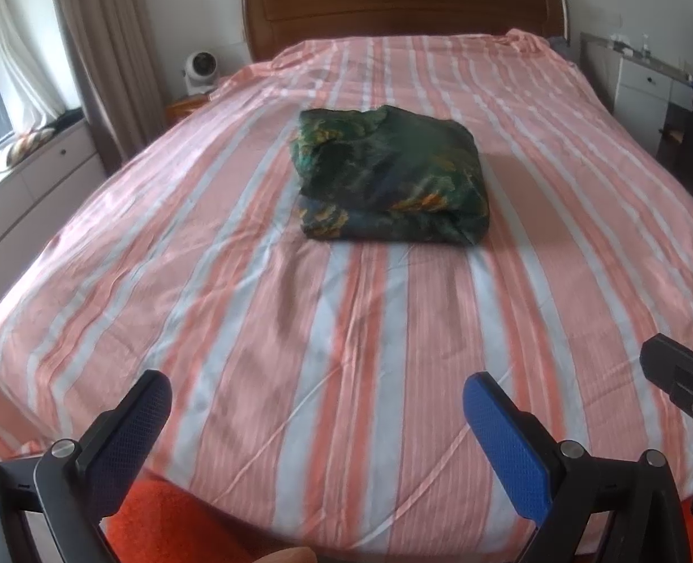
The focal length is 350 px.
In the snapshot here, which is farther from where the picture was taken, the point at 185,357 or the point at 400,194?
the point at 400,194

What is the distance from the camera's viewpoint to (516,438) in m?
0.071

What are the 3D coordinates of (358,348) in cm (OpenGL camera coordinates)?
(1.2, -6.4, -32.7)

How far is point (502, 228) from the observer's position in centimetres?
46.7

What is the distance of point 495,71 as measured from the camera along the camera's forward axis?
121.8 centimetres

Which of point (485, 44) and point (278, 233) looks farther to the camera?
point (485, 44)

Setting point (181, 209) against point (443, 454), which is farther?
point (181, 209)

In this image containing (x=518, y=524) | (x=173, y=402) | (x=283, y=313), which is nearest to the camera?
(x=518, y=524)

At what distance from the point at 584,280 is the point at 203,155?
2.384 feet

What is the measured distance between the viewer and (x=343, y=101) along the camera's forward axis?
94.1 centimetres

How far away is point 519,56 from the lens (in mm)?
1300

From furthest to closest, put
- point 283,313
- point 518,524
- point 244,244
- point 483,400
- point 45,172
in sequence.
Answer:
1. point 45,172
2. point 244,244
3. point 283,313
4. point 518,524
5. point 483,400

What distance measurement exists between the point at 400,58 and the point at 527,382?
143.1cm

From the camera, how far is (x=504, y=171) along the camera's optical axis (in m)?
0.597

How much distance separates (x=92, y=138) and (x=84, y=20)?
74.5 cm

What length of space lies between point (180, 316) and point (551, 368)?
1.321 ft

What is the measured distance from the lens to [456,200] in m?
0.398

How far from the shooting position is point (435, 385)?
29.6cm

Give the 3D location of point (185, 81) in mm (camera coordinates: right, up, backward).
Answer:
(-957, 1226, -1707)

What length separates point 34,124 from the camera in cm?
137.0

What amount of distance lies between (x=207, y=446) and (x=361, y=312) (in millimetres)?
200

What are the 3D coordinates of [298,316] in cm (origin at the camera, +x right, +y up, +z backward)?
(-4.9, -3.6, -36.0)

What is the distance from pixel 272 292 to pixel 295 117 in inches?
25.07
